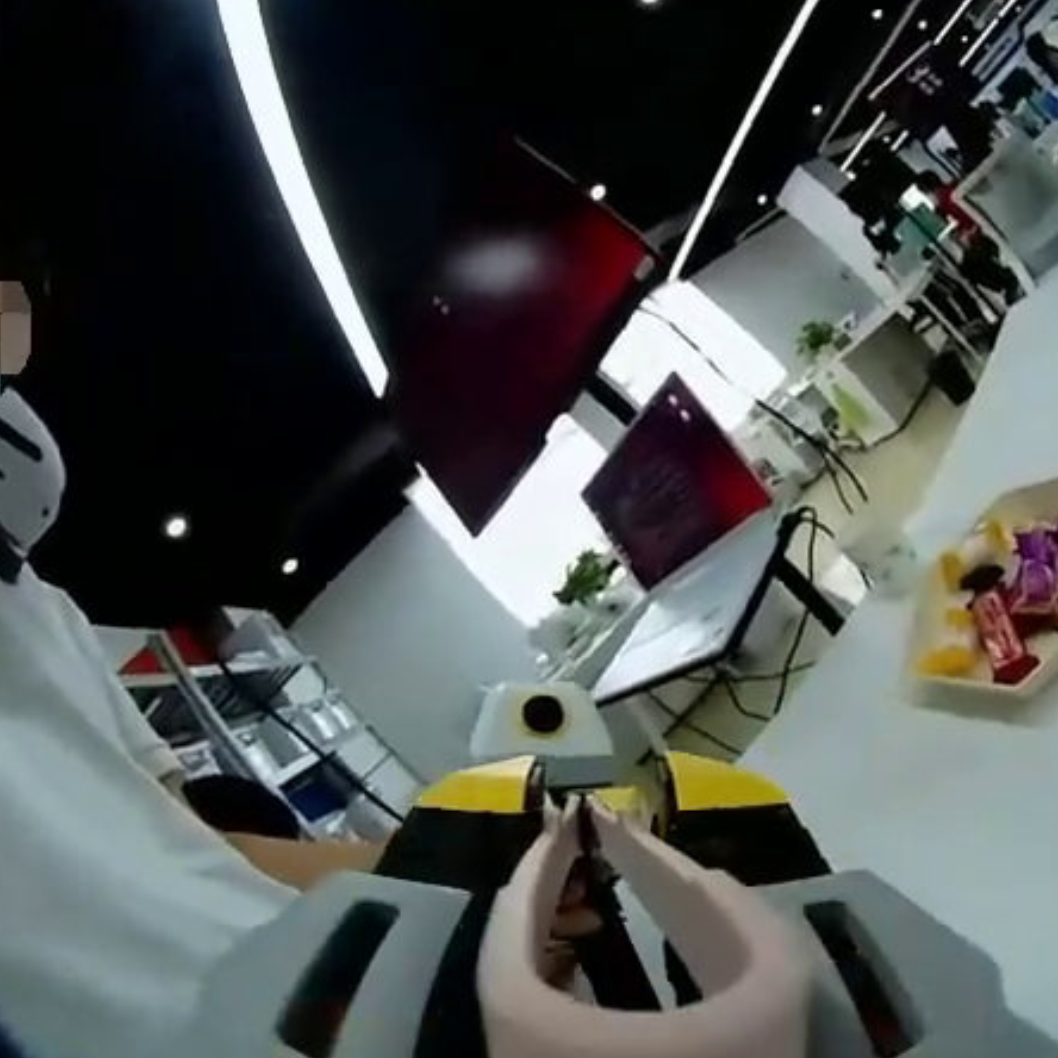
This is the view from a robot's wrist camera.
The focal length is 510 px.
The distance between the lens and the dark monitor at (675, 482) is 752 millimetres.
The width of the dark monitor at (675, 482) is 218 millimetres.
